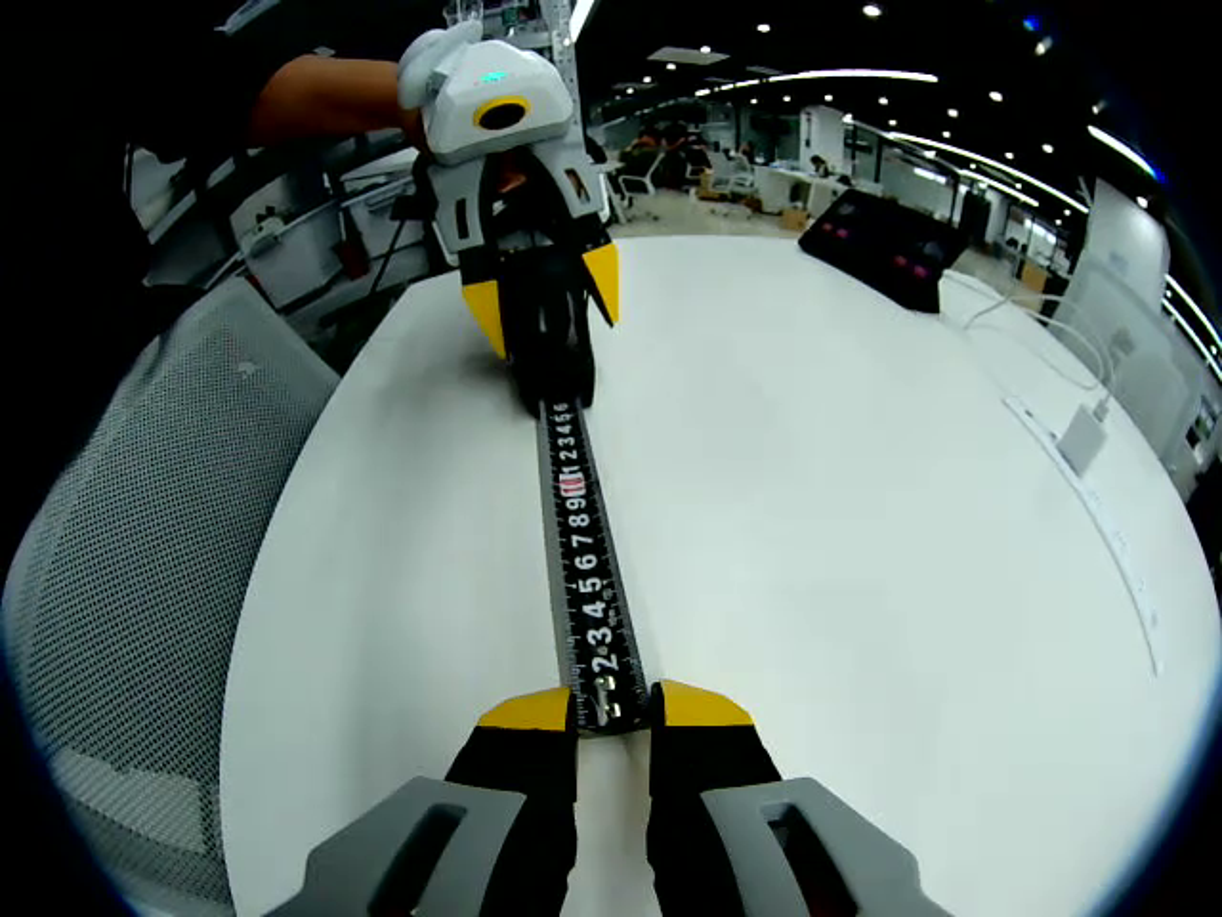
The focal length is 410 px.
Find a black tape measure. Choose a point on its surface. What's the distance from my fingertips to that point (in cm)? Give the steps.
Where the fingertips would meet: pixel (627, 671), depth ~ 12.5 cm
Black tape measure: pixel (596, 639), depth ~ 12.7 cm
Forward = object depth - fingertip depth = 12.7 - 12.5 = 0.2 cm
Right of the fingertips ~ -1.0 cm
Down from the fingertips ~ -1.2 cm
Total distance = sqrt(forward**2 + right**2 + down**2) = sqrt(0.2**2 + (-1.0)**2 + (-1.2)**2) = 1.6 cm
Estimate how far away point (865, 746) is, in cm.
10.0
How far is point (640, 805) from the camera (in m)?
0.098
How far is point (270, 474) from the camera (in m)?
0.229
